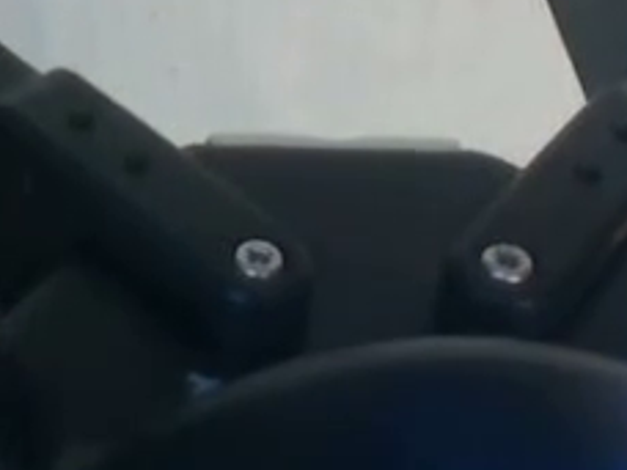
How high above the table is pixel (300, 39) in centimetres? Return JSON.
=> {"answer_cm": 0.0}
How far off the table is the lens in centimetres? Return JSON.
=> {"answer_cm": 37.3}
